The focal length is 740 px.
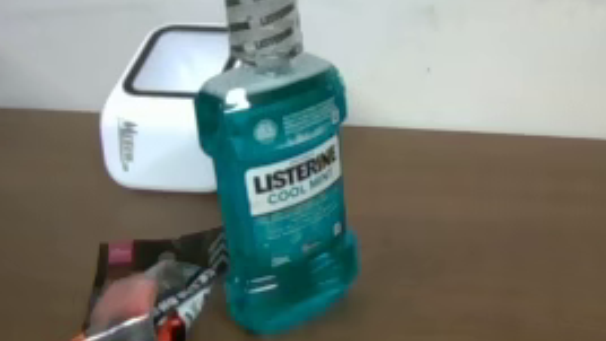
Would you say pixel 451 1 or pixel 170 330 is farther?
pixel 451 1

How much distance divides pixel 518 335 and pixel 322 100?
6.22 inches

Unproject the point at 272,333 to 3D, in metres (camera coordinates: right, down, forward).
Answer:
(-0.014, 0.086, 0.394)

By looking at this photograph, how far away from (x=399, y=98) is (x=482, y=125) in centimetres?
7.5

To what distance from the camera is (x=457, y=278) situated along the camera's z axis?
42.4 cm

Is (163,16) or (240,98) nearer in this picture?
(240,98)

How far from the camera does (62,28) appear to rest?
27.27 inches

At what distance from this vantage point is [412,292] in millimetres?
414

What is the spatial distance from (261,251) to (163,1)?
345 millimetres

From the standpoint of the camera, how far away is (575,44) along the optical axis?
56.5 centimetres

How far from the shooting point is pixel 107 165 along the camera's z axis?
561 mm

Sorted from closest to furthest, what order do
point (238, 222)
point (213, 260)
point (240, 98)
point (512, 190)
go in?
point (240, 98)
point (238, 222)
point (213, 260)
point (512, 190)

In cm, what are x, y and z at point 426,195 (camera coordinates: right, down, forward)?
(8.9, 1.8, 52.0)

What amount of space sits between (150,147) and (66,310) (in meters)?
0.14

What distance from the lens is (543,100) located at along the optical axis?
59.3 centimetres

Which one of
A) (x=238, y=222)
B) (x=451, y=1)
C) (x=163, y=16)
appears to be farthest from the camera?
(x=163, y=16)

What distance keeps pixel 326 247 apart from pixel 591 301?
15.2 cm

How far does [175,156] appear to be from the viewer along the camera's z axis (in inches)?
21.22

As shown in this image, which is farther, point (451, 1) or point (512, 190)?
point (451, 1)

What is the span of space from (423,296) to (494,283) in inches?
1.69

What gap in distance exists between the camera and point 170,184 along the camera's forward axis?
548 millimetres

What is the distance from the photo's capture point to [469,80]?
60.5 cm

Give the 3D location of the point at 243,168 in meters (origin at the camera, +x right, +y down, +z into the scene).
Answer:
(-0.025, -0.001, 0.353)
